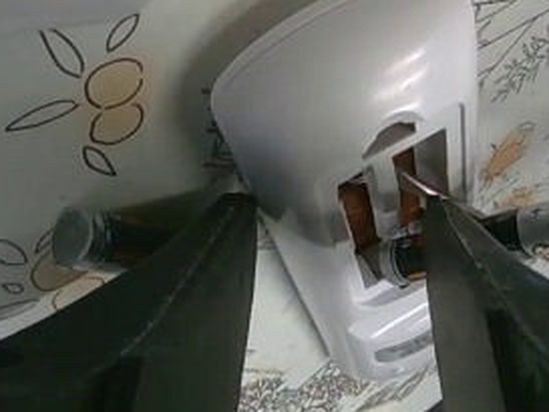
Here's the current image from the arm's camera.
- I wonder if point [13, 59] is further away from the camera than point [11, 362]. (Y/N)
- Y
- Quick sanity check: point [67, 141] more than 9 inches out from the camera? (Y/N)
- N
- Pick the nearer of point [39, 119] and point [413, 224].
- Point [39, 119]
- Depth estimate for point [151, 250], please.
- 5.5 inches
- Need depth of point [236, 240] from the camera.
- 4.9 inches
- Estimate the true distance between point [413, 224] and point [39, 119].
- 3.1 inches
